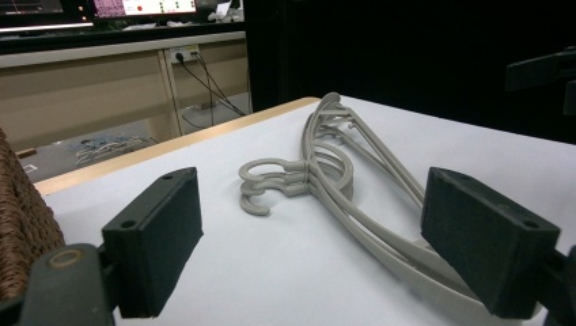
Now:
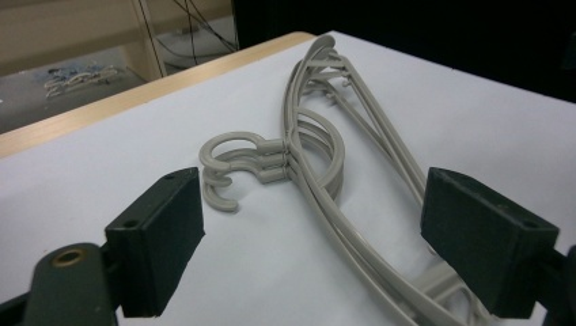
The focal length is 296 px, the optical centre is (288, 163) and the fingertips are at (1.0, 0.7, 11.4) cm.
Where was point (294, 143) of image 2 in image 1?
[312, 162]
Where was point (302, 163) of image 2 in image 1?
[320, 176]
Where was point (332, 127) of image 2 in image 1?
[342, 154]
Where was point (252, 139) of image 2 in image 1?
[278, 162]
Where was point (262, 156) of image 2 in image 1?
[287, 175]
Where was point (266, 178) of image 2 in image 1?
[291, 192]
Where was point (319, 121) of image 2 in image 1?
[332, 150]
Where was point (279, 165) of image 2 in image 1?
[301, 181]
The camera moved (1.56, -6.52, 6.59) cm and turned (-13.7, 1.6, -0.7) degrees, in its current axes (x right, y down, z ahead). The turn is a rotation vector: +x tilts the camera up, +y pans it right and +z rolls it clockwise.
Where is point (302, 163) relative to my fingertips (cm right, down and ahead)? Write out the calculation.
Match in image 1: (320, 176)
Lens distortion: small
With the camera's turn undone = (320, 176) rotated by (13.7, -1.6, 0.7) degrees = (312, 105)
Disparity in y = 105 - 163 = -58 px
Pixels from centre = 105 - 163 = -58 px
Depth = (focal length * move down - pixels from centre * move ahead) / disparity = (296 * (-6.52) - (-58) * 6.59) / (-58) = (-1929.92 - (-382.22)) / (-58) = -1547.7 / (-58) = 26.7 cm
Right of the camera = (x - centre x) * depth / focal length = (302 - 288) * 26.7 / 296 = 1.3 cm
Down from the camera = (y - centre y) * depth / focal length = (163 - 163) * 26.7 / 296 = 0.0 cm
Offset = (right, down, depth) - fingertips = (1.3, 0.0, 26.7) - (1.0, 0.7, 11.4) = (0.3, -0.7, 15.3) cm
Would closing now pinch that exact spot? no
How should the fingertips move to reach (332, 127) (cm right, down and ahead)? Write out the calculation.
Match in image 1: (342, 154)
Lens distortion: small
With the camera's turn undone = (342, 154) rotated by (13.7, -1.6, 0.7) degrees = (336, 82)
Disparity in y = 82 - 127 = -45 px
Pixels from centre = 82 - 163 = -81 px
Depth = (focal length * move down - pixels from centre * move ahead) / disparity = (296 * (-6.52) - (-81) * 6.59) / (-45) = (-1929.92 - (-533.79)) / (-45) = -1396.13 / (-45) = 31.0 cm
Right of the camera = (x - centre x) * depth / focal length = (332 - 288) * 31.0 / 296 = 4.6 cm
Down from the camera = (y - centre y) * depth / focal length = (127 - 163) * 31.0 / 296 = -3.8 cm
Offset = (right, down, depth) - fingertips = (4.6, -3.8, 31.0) - (1.0, 0.7, 11.4) = (3.6, -4.5, 19.6) cm
Would closing now pinch that exact spot? no
